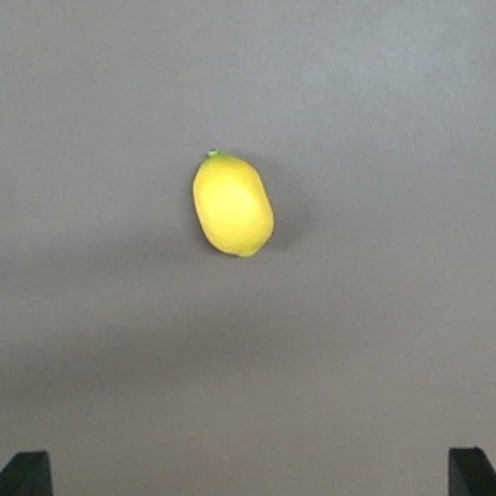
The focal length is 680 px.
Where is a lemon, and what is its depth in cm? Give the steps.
Position in the image: (234, 206)
Endpoints: (214, 150), (249, 256)
Size in the image = sqrt((249 - 214)^2 + (256 - 150)^2) = 112 px
True size: about 9.3 cm
Distance from the camera = focal length * true size / size in the image = 680 * 9.3 / 112 = 56.5 cm
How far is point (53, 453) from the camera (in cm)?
62.0
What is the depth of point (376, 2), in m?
0.57
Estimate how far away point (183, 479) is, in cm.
62.7
